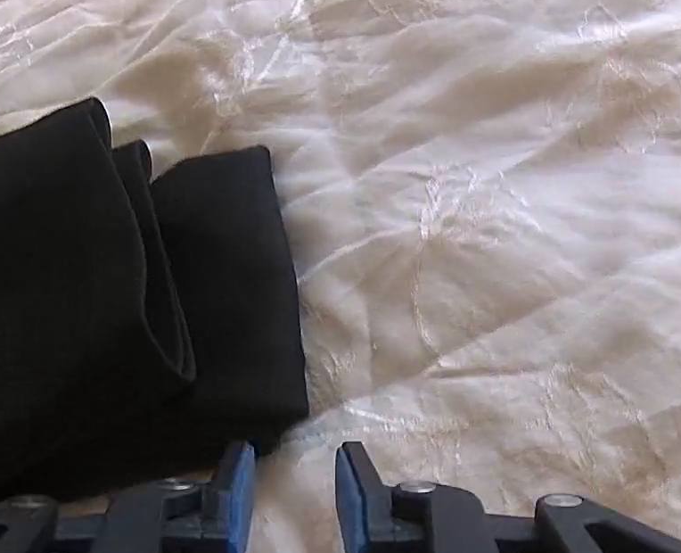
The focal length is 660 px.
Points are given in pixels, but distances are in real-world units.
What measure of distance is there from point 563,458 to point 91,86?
0.278 m

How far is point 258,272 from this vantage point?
0.803 ft

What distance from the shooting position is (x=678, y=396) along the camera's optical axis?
0.675ft

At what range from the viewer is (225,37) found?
30.6 centimetres

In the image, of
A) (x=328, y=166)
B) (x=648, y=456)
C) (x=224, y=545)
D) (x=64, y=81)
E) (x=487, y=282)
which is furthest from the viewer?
(x=64, y=81)

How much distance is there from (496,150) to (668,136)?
0.254 feet

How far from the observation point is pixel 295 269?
0.248 meters

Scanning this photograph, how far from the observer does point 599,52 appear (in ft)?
0.899

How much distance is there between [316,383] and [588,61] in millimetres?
188

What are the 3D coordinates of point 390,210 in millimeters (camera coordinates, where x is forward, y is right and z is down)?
(251, 20, -26)

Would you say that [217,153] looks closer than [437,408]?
No

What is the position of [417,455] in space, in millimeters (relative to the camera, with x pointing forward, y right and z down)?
(210, 26, 59)

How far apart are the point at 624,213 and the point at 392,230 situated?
0.091 metres

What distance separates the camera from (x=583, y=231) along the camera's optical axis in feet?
0.762

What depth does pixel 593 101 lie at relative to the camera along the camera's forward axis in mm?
260

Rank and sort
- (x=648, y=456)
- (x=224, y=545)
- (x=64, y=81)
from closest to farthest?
(x=224, y=545) < (x=648, y=456) < (x=64, y=81)

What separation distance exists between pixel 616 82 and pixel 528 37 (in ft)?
0.151

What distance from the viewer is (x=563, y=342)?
21.7 centimetres

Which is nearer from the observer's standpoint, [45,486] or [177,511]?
[177,511]

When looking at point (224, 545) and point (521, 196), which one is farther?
point (521, 196)

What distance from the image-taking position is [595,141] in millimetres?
250

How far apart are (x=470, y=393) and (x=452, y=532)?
0.457ft

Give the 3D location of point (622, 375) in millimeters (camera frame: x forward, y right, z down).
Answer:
(212, 99, 34)
